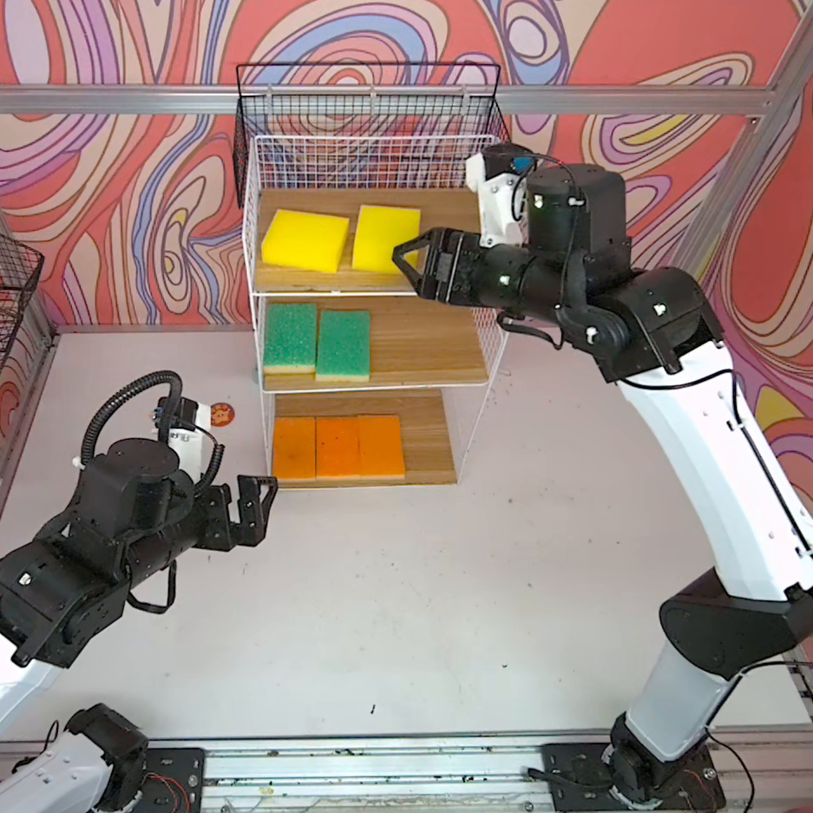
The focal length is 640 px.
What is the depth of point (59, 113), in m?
0.951
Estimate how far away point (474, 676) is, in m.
0.833
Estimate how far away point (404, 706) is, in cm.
80.7
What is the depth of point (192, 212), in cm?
108.4
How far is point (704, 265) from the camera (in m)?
1.137
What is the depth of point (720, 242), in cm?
109.0
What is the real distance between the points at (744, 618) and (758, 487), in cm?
9.3
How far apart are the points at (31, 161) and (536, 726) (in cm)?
108.4
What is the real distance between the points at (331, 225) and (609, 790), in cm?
72.8
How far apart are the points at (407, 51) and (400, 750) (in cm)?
93.8
